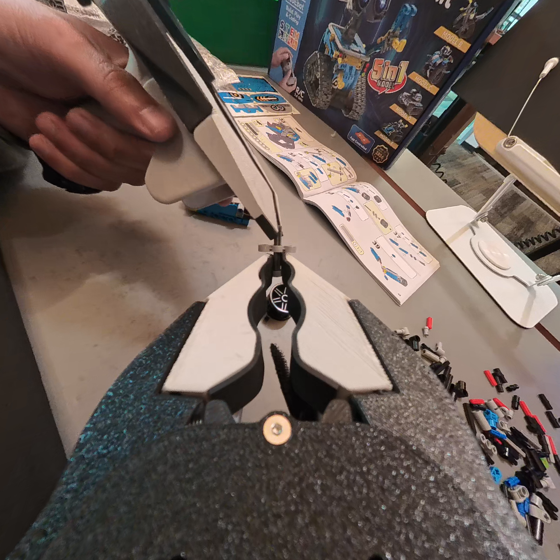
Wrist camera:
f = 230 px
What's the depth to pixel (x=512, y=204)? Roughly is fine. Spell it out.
two hundred forty-eight centimetres

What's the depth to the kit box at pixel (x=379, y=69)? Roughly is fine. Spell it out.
thirty-six centimetres

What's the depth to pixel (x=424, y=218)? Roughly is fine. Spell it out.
forty centimetres

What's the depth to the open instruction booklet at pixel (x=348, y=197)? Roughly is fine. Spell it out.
thirty-three centimetres

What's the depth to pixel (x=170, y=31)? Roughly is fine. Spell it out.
twelve centimetres

